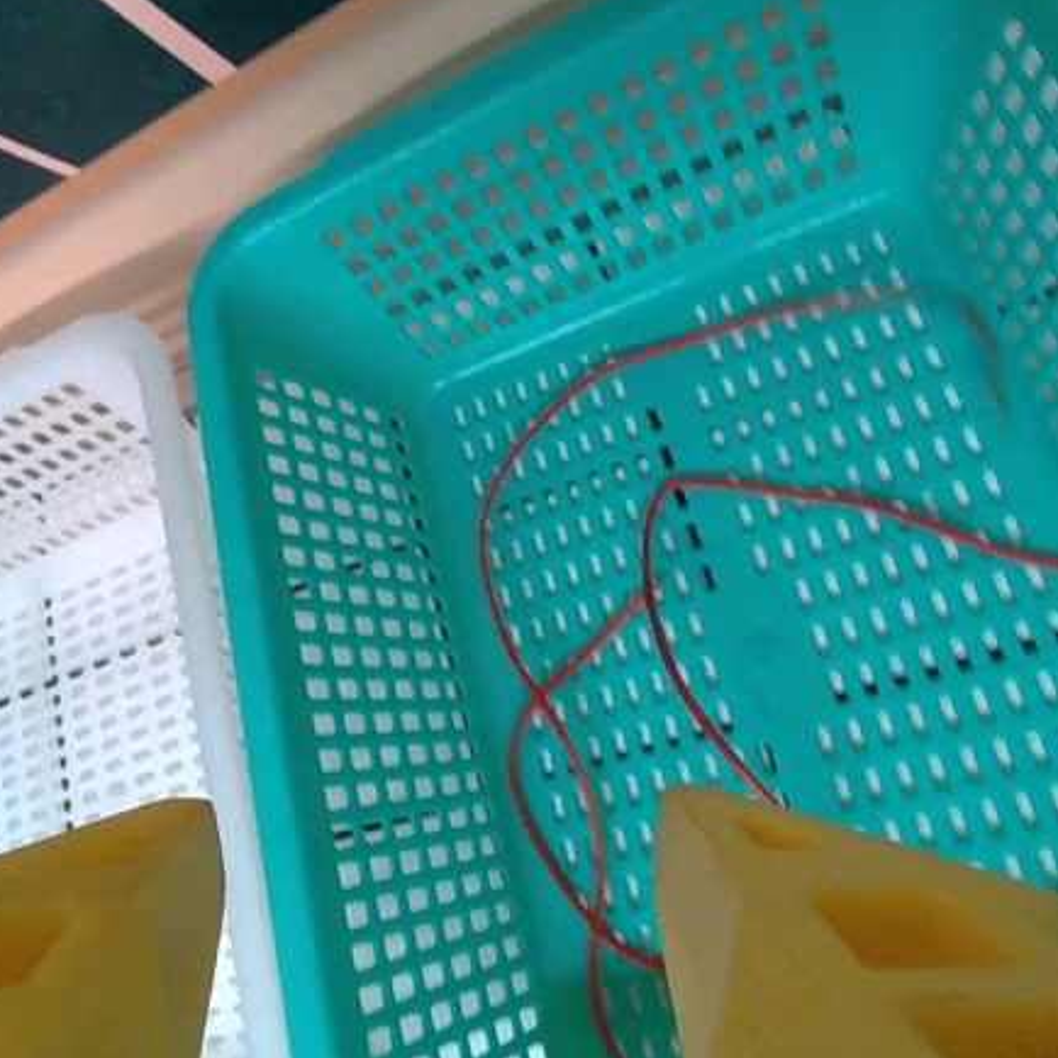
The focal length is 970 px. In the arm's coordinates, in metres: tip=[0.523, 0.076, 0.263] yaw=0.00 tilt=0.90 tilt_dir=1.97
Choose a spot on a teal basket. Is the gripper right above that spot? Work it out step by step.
Teal basket: pixel (912, 91)
Spot straight below the gripper: (779, 832)
Error right in the image ≈ 0.074 m
Error up in the image ≈ 0.211 m
Image right, in the arm's axes = (cos(yaw), sin(yaw)) = (cos(0.00), sin(0.00)) = (1.000, 0.000)
Image up, in the arm's axes = (-sin(yaw), cos(yaw)) = (0.000, 1.000)
Move = error right × image right + error up × image up = 0.074 × (1.000, 0.000) + 0.211 × (0.000, 1.000) = (0.074, 0.211) m
New position = tip + move = (0.523, 0.076) + (0.074, 0.211) = (0.597, 0.287) m
Distance to move = √(0.074² + 0.211²) = 0.224 m
Lined up (within 0.02 m)? 0.224 ≥ 0.02, so no
